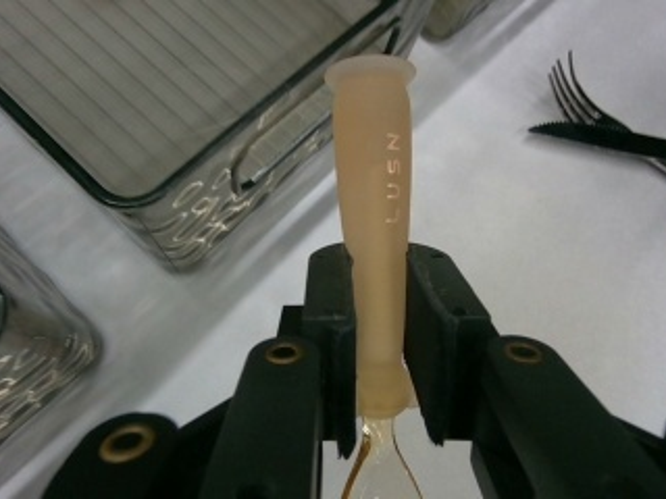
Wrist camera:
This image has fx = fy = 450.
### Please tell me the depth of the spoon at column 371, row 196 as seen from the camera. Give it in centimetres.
8.3 cm.

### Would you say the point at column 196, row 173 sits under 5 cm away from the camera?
No.

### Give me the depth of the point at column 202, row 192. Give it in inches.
5.2 in.

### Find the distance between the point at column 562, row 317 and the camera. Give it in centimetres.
20.1 cm.

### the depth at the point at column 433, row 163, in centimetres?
21.4 cm.

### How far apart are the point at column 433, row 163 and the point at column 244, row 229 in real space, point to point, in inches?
3.7 in.

